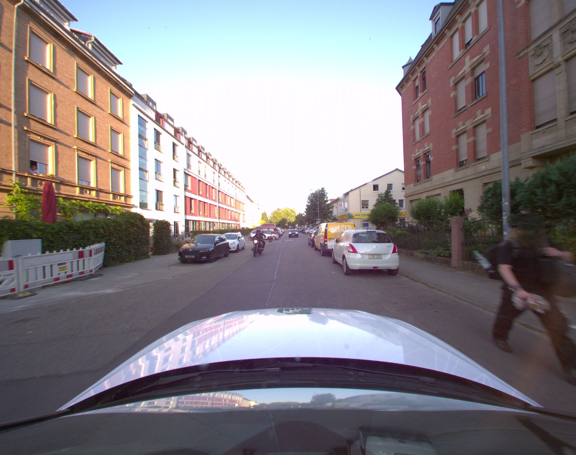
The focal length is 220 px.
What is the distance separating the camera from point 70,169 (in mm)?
15375

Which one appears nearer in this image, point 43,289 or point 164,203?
point 43,289

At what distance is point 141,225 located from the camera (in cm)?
1216

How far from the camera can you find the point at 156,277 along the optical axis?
777 centimetres

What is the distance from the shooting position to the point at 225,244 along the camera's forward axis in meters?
13.4

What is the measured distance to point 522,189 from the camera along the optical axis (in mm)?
5112

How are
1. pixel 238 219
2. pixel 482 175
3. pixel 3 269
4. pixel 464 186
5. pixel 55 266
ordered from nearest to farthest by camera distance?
pixel 3 269 < pixel 55 266 < pixel 482 175 < pixel 464 186 < pixel 238 219

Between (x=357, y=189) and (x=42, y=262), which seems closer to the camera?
(x=42, y=262)

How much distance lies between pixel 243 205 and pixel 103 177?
5332 cm

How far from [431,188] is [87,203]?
2673cm

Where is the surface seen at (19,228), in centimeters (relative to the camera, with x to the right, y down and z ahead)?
(-845, 8, 667)

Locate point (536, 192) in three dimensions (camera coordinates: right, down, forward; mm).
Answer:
(5221, -699, 4596)

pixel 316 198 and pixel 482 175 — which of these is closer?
pixel 482 175

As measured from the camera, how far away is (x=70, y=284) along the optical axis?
6978 millimetres

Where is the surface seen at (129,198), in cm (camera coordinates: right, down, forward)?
(-1576, -267, 2090)

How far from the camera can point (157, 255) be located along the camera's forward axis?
14204 mm

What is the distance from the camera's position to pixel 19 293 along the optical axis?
566 cm

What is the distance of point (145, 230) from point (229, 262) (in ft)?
19.4

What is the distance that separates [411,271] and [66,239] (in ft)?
41.4

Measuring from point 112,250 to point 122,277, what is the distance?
3.29 meters

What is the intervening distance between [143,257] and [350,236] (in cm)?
1168

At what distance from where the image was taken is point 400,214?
12.4 metres

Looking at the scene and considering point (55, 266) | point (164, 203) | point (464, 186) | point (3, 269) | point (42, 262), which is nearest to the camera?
point (3, 269)
